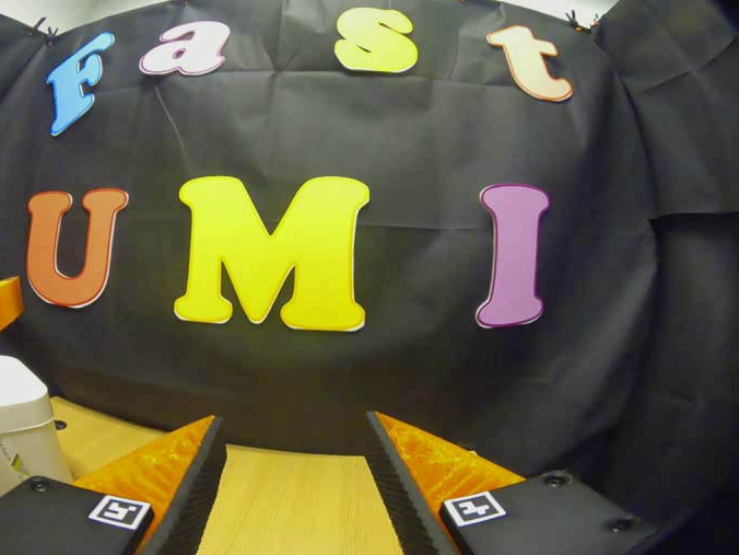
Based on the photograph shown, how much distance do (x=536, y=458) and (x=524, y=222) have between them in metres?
0.635

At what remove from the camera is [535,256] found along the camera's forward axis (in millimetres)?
627

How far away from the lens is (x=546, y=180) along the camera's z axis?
0.650 meters

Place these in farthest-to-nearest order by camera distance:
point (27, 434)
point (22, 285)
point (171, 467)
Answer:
point (22, 285) → point (27, 434) → point (171, 467)

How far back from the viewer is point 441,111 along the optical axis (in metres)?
0.642

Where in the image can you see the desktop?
[294,539]

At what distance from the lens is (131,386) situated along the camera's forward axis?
0.578 metres

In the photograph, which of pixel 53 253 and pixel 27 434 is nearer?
pixel 27 434

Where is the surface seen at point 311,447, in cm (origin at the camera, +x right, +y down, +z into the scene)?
(-10.6, 41.5, 66.5)

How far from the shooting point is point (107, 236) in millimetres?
546

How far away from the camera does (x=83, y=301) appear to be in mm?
541

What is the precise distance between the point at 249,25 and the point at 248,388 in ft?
3.060

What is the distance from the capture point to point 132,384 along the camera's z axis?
577 mm

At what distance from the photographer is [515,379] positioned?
65.7cm

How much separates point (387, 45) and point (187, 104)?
1.575 ft

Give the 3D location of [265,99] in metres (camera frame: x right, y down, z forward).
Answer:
(-0.193, -0.408, 0.595)

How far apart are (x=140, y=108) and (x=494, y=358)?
939 mm
